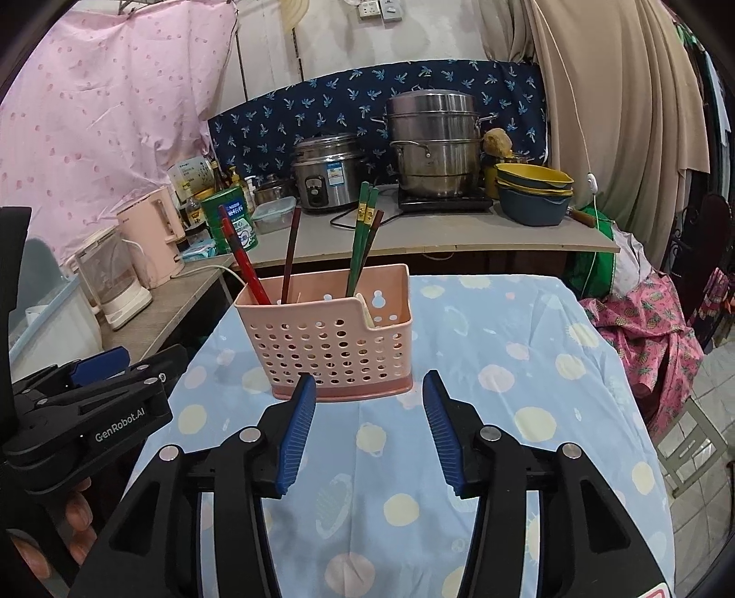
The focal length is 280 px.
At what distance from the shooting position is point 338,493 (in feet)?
0.80

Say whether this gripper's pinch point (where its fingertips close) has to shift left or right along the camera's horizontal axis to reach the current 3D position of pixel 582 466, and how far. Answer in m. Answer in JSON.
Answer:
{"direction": "right", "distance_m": 0.059}

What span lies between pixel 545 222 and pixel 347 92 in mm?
846

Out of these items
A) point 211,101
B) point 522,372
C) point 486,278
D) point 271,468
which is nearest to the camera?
point 271,468

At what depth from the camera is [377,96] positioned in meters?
0.86

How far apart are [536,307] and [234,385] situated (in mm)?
504

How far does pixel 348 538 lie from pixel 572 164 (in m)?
1.24

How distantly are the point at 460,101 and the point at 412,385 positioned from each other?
2.353 ft

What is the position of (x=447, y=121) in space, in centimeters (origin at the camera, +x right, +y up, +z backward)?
(20.4, 49.5, -61.2)

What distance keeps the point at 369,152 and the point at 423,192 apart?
0.42 m

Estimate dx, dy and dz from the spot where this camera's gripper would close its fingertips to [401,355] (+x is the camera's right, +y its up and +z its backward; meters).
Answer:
(0.035, -0.015, -0.184)

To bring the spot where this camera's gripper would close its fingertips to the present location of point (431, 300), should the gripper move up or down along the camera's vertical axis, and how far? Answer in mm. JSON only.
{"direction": "up", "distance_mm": 52}

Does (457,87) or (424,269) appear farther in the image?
(457,87)

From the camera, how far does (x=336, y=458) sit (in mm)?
277

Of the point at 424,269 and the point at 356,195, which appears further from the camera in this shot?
the point at 356,195

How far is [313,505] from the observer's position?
0.768 ft

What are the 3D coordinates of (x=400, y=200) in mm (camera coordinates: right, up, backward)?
(89, 315, -784)

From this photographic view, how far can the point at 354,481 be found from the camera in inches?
9.97

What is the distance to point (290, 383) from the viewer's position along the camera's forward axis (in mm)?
332

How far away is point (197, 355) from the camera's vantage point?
433 mm

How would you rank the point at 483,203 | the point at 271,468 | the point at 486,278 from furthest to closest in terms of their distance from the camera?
1. the point at 483,203
2. the point at 486,278
3. the point at 271,468

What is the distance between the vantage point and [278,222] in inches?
32.69

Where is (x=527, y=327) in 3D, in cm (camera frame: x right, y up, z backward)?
(24.8, -2.9, -39.9)

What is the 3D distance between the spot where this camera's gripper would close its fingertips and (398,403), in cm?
21.5

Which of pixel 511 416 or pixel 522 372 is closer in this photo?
pixel 511 416

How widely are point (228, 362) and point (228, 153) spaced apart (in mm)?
1109

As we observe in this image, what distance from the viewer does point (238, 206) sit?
0.68m
